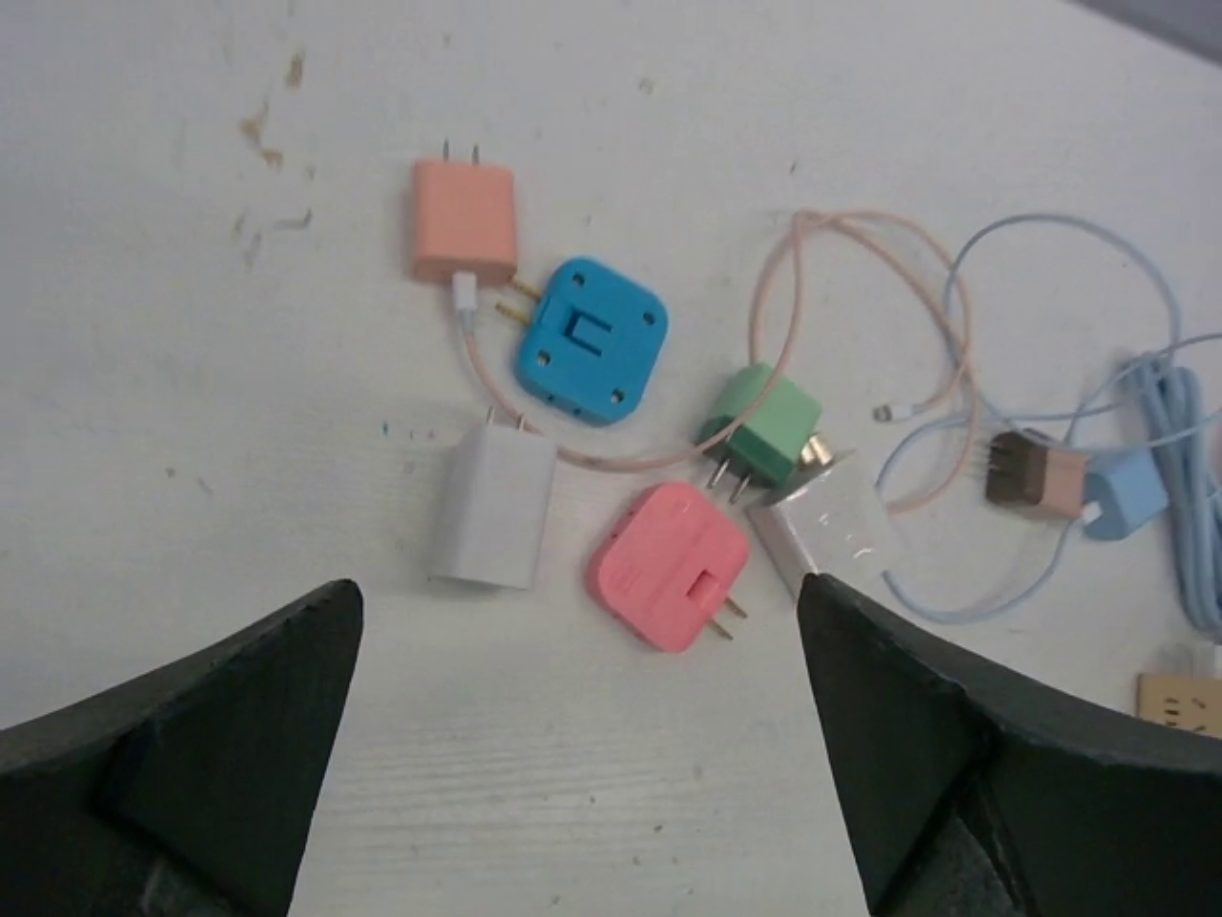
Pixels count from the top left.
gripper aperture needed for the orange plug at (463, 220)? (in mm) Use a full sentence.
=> To grasp the orange plug at (463, 220), the gripper must open about 41 mm.
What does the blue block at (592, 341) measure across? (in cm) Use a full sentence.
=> Measured across, the blue block at (592, 341) comes to 5.9 cm.
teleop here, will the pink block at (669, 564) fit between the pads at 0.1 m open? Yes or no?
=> yes
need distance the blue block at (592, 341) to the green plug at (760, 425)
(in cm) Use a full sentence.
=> As the crow flies, the blue block at (592, 341) to the green plug at (760, 425) is 8.3 cm.
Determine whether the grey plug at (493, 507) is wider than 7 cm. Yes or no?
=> no
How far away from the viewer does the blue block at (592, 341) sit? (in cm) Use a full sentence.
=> The depth of the blue block at (592, 341) is 32.1 cm.
